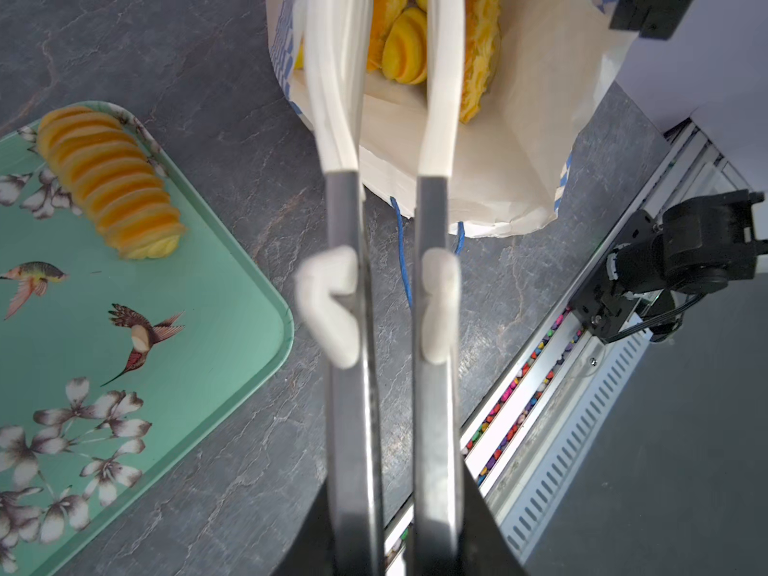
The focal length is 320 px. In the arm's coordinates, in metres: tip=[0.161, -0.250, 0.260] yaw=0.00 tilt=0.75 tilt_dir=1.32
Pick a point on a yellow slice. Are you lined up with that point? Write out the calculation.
Yellow slice: at (134, 200)
Spot straight below the gripper: (388, 471)
Error right in the picture ≈ -0.178 m
Error up in the picture ≈ 0.162 m
Picture right, in the arm's axes = (cos(yaw), sin(yaw)) = (cos(0.00), sin(0.00)) = (1.000, 0.000)
Picture up, in the arm's axes = (-sin(yaw), cos(yaw)) = (0.000, 1.000)
Move = error right · picture right + error up · picture up = -0.178 · (1.000, 0.000) + 0.162 · (0.000, 1.000) = (-0.178, 0.162) m
New position = tip + move = (0.161, -0.250) + (-0.178, 0.162) = (-0.017, -0.088) m
Length of the move = √((-0.178)² + 0.162²) = 0.241 m
Lined up (within 0.02 m)? 0.241 ≥ 0.02, so no
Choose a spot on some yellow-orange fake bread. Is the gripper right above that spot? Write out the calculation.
Yellow-orange fake bread: at (95, 159)
Spot straight below the gripper: (388, 471)
Error right in the picture ≈ -0.213 m
Error up in the picture ≈ 0.195 m
Picture right, in the arm's axes = (cos(yaw), sin(yaw)) = (cos(0.00), sin(0.00)) = (1.000, 0.000)
Picture up, in the arm's axes = (-sin(yaw), cos(yaw)) = (0.000, 1.000)
Move = error right · picture right + error up · picture up = -0.213 · (1.000, 0.000) + 0.195 · (0.000, 1.000) = (-0.213, 0.195) m
New position = tip + move = (0.161, -0.250) + (-0.213, 0.195) = (-0.052, -0.055) m
Length of the move = √((-0.213)² + 0.195²) = 0.289 m
Lined up (within 0.02 m)? 0.289 ≥ 0.02, so no
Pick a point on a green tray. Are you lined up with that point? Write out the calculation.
Green tray: at (9, 370)
Spot straight below the gripper: (388, 471)
Error right in the picture ≈ -0.265 m
Error up in the picture ≈ 0.030 m
Picture right, in the arm's axes = (cos(yaw), sin(yaw)) = (cos(0.00), sin(0.00)) = (1.000, 0.000)
Picture up, in the arm's axes = (-sin(yaw), cos(yaw)) = (0.000, 1.000)
Move = error right · picture right + error up · picture up = -0.265 · (1.000, 0.000) + 0.030 · (0.000, 1.000) = (-0.265, 0.030) m
New position = tip + move = (0.161, -0.250) + (-0.265, 0.030) = (-0.104, -0.220) m
Length of the move = √((-0.265)² + 0.030²) = 0.267 m
Lined up (within 0.02 m)? 0.267 ≥ 0.02, so no
